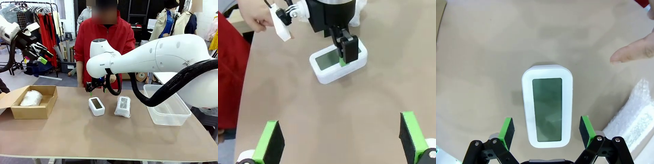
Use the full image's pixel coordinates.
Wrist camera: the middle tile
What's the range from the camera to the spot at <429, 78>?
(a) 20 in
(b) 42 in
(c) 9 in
a
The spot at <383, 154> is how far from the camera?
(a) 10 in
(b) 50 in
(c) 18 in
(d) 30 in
c
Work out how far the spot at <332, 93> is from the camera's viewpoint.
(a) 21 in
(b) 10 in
a
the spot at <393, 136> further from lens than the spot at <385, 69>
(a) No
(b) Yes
a
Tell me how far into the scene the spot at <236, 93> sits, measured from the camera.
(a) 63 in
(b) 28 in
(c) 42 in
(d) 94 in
b
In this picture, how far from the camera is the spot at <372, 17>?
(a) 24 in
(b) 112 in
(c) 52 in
a
